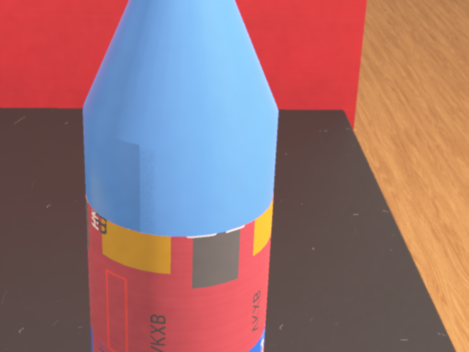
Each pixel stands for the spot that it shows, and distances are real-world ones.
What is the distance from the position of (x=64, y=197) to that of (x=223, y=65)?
37.9cm

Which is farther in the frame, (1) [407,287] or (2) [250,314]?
(1) [407,287]

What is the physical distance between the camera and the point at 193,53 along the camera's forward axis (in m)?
0.330

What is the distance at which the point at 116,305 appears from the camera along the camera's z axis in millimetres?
371

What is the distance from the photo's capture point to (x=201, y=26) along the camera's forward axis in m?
0.330

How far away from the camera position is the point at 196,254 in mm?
352

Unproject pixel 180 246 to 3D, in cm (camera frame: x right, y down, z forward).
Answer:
(-2.0, 2.6, 34.9)

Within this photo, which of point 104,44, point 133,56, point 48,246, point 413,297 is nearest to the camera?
point 133,56

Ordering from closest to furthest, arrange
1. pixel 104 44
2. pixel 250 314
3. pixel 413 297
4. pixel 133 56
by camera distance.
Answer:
pixel 133 56, pixel 250 314, pixel 413 297, pixel 104 44

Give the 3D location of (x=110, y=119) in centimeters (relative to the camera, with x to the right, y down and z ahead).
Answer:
(-4.5, -2.0, 33.9)

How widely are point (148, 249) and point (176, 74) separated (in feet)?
0.223

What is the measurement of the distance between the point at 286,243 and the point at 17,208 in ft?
0.641

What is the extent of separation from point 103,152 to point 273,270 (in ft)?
0.931

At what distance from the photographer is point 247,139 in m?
0.341

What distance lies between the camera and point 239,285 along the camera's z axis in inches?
14.49

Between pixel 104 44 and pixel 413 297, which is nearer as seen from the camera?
pixel 413 297

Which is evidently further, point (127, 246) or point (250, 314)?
point (250, 314)

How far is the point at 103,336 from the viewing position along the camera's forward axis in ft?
1.261

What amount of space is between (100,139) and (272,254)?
302mm

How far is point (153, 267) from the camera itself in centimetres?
35.4

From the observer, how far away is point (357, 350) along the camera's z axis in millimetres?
536

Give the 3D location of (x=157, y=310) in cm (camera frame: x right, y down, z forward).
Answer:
(-3.0, 5.2, 36.3)

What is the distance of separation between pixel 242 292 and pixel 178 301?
0.090 ft
